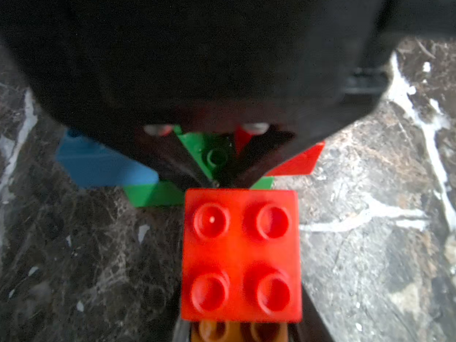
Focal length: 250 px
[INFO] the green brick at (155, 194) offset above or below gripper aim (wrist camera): 0.8in up
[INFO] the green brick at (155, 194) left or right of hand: left
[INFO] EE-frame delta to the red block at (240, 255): 0.1in right, 1.4in up and 0.7in back
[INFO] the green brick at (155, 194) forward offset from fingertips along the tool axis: 1.0in
